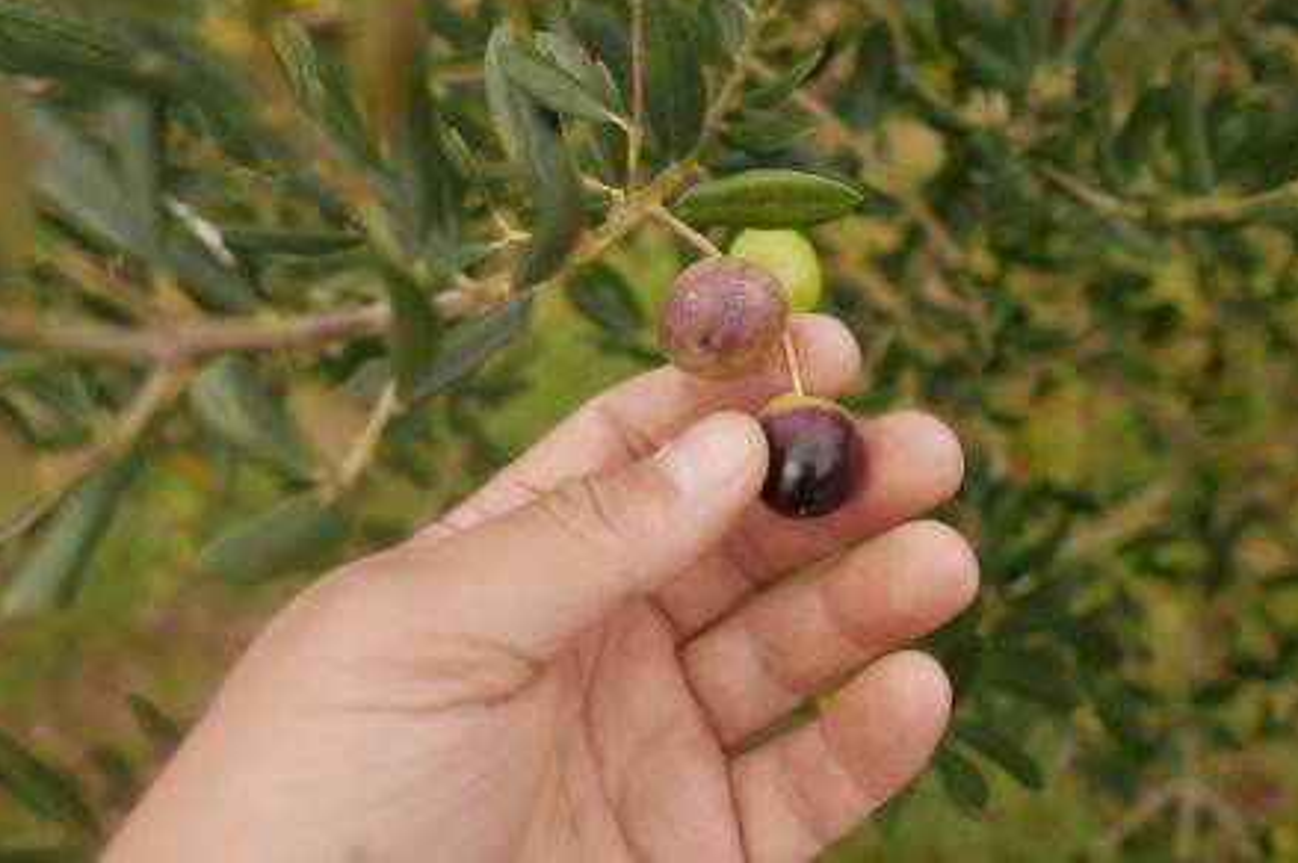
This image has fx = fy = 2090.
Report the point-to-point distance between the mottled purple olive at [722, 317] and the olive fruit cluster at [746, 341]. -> around 0.2 in
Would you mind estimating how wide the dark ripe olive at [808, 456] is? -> around 0.6 in
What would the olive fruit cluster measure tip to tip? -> around 1.7 in
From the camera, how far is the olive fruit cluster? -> around 12.6 in
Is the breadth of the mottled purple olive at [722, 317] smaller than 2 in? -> yes
